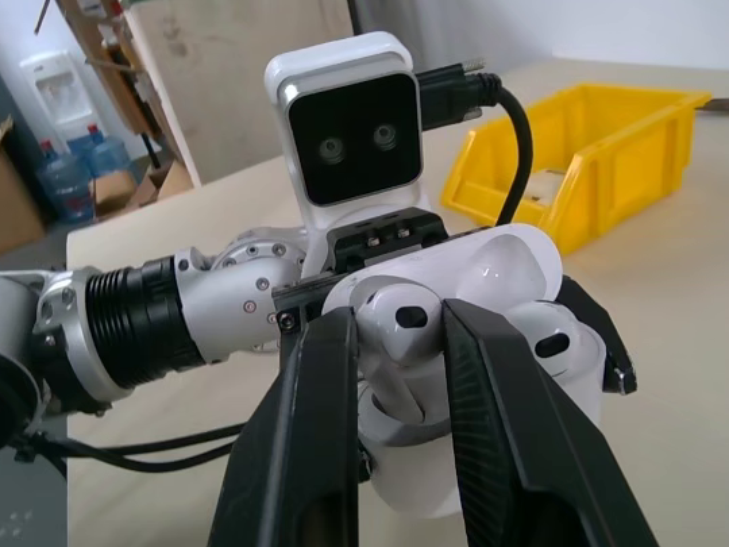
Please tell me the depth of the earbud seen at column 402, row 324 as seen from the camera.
0.097 meters
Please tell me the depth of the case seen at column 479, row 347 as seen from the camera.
0.076 meters
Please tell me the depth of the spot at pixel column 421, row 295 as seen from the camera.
0.101 meters
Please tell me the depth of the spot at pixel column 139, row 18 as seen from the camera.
0.970 meters
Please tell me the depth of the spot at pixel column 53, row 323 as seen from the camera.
0.225 meters
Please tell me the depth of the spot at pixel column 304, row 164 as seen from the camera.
0.170 meters
